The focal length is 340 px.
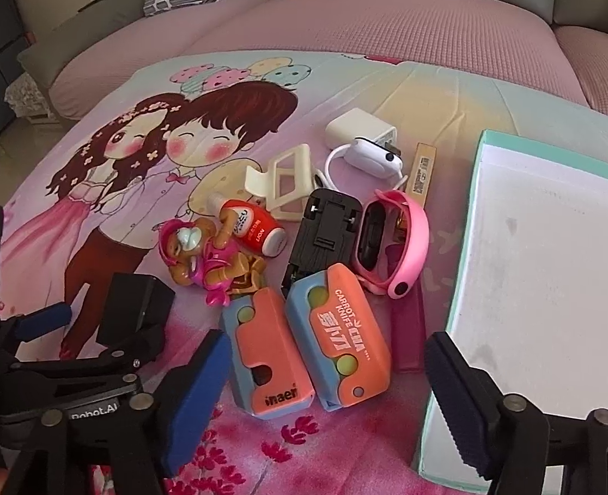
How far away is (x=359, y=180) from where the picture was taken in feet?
0.815

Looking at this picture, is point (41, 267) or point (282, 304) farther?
point (41, 267)

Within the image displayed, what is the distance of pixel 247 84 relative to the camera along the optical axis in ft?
1.189

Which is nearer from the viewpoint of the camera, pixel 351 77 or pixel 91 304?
pixel 91 304

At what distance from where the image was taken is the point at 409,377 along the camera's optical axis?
16.3cm

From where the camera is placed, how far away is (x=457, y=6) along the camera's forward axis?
0.484m

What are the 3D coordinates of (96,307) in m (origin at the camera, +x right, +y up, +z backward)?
(-0.164, -0.047, -0.224)

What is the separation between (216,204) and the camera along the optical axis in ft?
0.796

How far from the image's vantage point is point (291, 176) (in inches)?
8.92

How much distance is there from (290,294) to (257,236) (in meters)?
0.058

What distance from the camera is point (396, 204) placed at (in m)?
0.185

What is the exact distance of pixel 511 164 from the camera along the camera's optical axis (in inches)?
8.68

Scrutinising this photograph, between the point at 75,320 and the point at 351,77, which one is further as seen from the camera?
the point at 351,77

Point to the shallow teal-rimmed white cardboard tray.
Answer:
(455, 320)

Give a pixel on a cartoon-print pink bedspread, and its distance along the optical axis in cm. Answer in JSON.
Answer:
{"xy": [427, 90], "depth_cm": 30.3}

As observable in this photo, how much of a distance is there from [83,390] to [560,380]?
0.794ft

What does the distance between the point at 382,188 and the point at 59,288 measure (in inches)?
11.42

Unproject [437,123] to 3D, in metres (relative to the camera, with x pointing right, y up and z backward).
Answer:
(0.119, 0.112, -0.270)

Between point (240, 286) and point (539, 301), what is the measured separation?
0.588ft
